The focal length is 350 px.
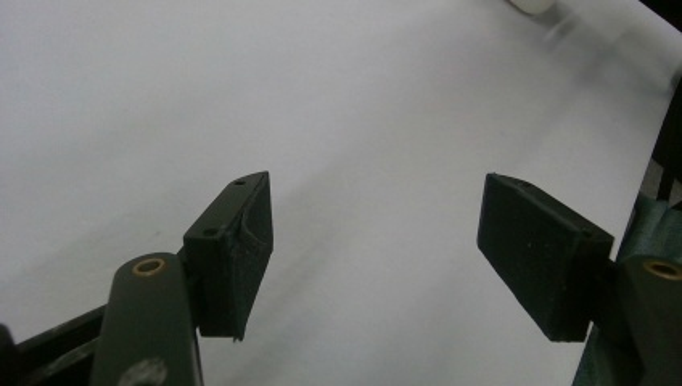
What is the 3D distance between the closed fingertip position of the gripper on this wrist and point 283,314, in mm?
72

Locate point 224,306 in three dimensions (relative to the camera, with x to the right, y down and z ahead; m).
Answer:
(-0.025, 0.024, 0.074)

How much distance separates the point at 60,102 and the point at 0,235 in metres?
0.066

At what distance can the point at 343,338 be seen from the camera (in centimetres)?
15.3

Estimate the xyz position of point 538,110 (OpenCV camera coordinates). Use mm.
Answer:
(154, -65, 271)

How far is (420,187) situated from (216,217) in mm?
145

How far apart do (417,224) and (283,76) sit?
11.8 cm

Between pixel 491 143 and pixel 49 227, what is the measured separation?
9.67 inches

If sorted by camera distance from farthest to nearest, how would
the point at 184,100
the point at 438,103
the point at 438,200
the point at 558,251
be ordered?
1. the point at 438,103
2. the point at 438,200
3. the point at 184,100
4. the point at 558,251

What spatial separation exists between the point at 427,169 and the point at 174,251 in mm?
143

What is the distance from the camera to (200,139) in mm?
175

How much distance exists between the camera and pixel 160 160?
164 millimetres

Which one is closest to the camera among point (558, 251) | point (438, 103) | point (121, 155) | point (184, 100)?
point (558, 251)

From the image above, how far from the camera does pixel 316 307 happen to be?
0.155 m

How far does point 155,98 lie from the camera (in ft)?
0.584

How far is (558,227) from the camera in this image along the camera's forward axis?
0.231ft

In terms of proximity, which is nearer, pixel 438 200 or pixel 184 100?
pixel 184 100

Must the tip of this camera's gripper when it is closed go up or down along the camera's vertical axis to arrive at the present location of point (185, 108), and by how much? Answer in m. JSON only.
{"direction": "up", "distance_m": 0.046}

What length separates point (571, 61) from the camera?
31.9 centimetres

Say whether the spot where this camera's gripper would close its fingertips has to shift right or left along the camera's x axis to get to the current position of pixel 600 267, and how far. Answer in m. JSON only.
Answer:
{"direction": "right", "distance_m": 0.041}

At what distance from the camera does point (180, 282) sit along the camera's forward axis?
0.066m

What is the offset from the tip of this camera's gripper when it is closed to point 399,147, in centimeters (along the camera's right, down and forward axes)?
(2.6, -3.0, 10.0)

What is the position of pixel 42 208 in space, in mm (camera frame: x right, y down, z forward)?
(-121, 6, 140)

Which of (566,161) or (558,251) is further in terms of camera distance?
(566,161)

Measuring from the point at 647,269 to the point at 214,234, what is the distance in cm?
8.4

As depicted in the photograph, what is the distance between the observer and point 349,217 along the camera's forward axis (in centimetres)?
18.0

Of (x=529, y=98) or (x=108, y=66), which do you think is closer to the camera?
(x=108, y=66)
